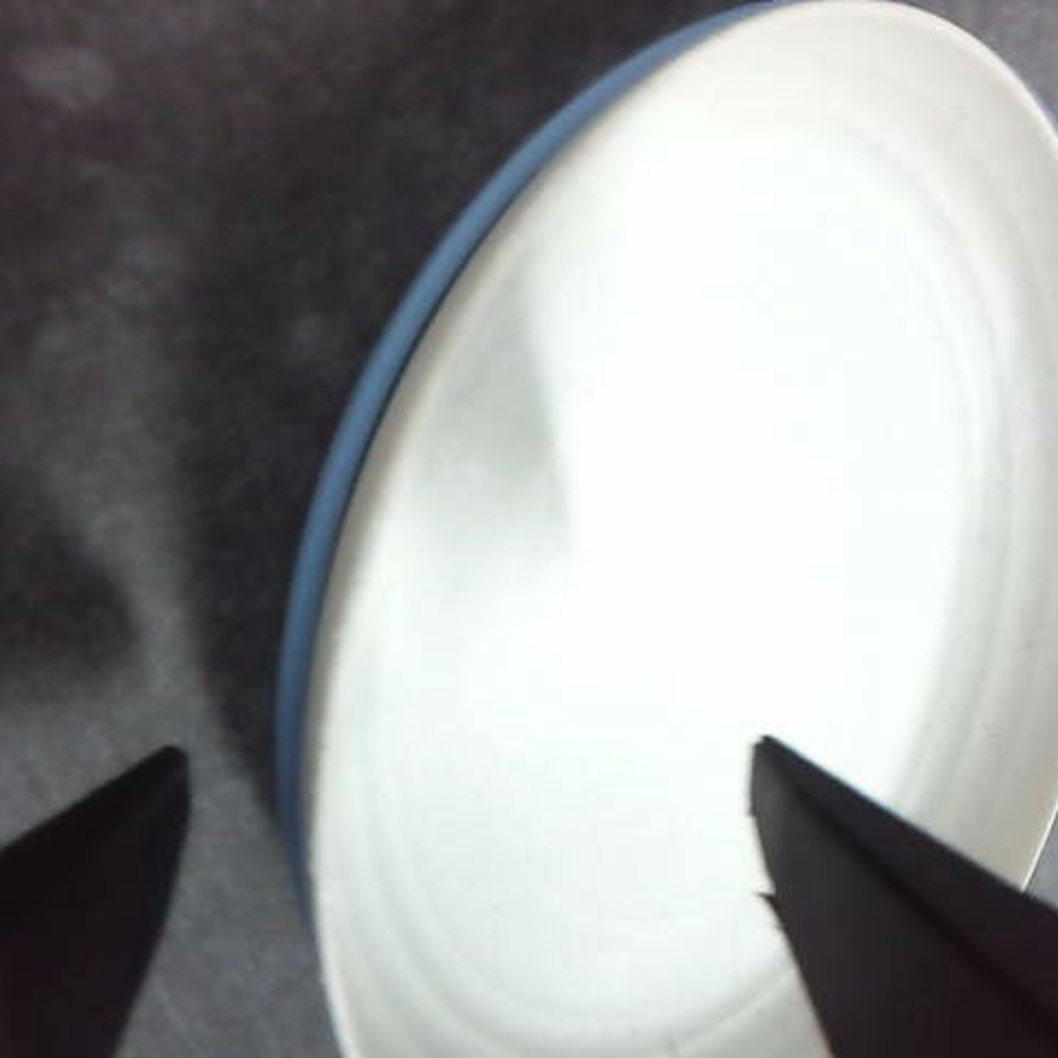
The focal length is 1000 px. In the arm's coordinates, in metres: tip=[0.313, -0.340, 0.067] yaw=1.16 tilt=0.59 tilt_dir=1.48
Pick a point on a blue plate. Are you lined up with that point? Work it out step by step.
Blue plate: at (329, 552)
Going straight down, the gripper lands at: (381, 706)
Error right in the picture ≈ -0.008 m
Error up in the picture ≈ 0.024 m
Picture right, in the arm's axes = (cos(yaw), sin(yaw)) = (cos(1.16), sin(1.16)) = (0.399, 0.917)
Picture up, in the arm's axes = (-sin(yaw), cos(yaw)) = (-0.917, 0.399)
Move = error right × picture right + error up × picture up = -0.008 × (0.399, 0.917) + 0.024 × (-0.917, 0.399) = (-0.025, 0.002) m
New position = tip + move = (0.313, -0.340) + (-0.025, 0.002) = (0.288, -0.338) m
Length of the move = √((-0.025)² + 0.002²) = 0.025 m
Lined up (within 0.02 m)? 0.025 ≥ 0.02, so no
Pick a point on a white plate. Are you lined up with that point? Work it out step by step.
White plate: at (743, 552)
Going straight down, the gripper lands at: (381, 706)
Error right in the picture ≈ 0.077 m
Error up in the picture ≈ 0.013 m
Picture right, in the arm's axes = (cos(yaw), sin(yaw)) = (cos(1.16), sin(1.16)) = (0.399, 0.917)
Picture up, in the arm's axes = (-sin(yaw), cos(yaw)) = (-0.917, 0.399)
Move = error right × picture right + error up × picture up = 0.077 × (0.399, 0.917) + 0.013 × (-0.917, 0.399) = (0.019, 0.076) m
New position = tip + move = (0.313, -0.340) + (0.019, 0.076) = (0.332, -0.264) m
Length of the move = √(0.019² + 0.076²) = 0.078 m
Lined up (within 0.02 m)? 0.078 ≥ 0.02, so no
